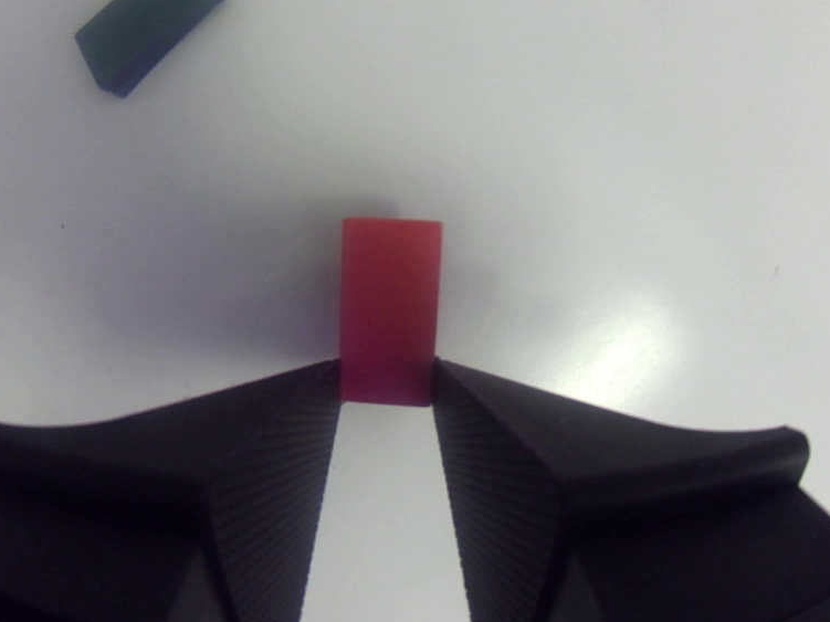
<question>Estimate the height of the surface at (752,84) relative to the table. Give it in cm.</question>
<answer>0.0</answer>
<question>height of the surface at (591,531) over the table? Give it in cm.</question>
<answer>7.9</answer>
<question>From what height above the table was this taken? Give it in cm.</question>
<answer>12.6</answer>
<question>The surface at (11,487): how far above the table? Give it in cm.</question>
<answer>8.5</answer>
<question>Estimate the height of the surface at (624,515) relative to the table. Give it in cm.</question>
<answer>7.9</answer>
